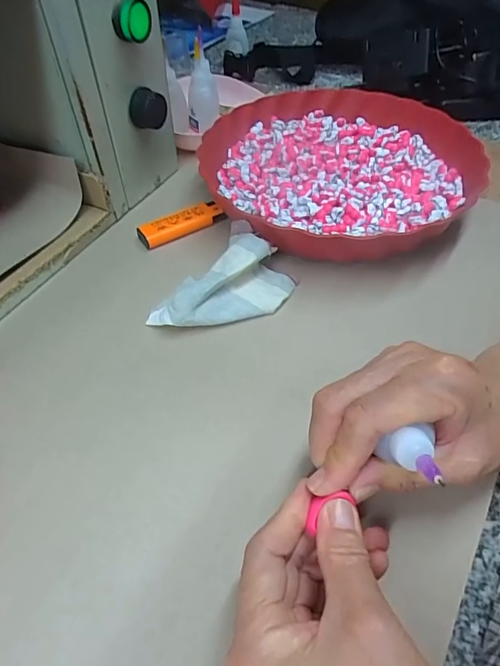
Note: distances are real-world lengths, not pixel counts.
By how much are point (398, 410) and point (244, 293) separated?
6.74 inches

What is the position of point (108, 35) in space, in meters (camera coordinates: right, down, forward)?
(-0.105, -0.221, 0.334)

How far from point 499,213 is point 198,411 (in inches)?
13.01

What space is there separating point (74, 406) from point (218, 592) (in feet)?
0.465

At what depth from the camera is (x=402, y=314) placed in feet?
1.137

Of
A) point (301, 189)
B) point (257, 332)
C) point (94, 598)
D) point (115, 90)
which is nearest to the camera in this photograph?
point (94, 598)

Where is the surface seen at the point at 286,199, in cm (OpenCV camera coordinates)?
(3.3, -12.3, 41.5)

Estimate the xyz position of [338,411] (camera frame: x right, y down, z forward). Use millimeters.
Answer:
(41, 36, 209)

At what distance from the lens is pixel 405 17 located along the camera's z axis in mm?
643

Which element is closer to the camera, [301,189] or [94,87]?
[94,87]

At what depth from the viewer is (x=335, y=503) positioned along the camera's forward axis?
20.6 centimetres

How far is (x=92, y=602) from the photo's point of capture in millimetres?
222

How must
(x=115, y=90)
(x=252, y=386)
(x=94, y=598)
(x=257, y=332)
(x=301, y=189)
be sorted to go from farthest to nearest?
1. (x=301, y=189)
2. (x=115, y=90)
3. (x=257, y=332)
4. (x=252, y=386)
5. (x=94, y=598)

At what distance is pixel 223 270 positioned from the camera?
33.2cm

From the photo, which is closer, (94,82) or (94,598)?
(94,598)

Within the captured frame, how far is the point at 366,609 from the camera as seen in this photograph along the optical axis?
162 mm

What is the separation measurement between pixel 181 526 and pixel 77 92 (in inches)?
12.01

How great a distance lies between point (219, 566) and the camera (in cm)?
23.3

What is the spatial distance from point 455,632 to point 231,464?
0.450 ft

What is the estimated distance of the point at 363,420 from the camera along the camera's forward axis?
19.8 centimetres

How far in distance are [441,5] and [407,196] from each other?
41.7 centimetres

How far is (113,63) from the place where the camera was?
34.8cm

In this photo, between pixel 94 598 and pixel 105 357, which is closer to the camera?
pixel 94 598
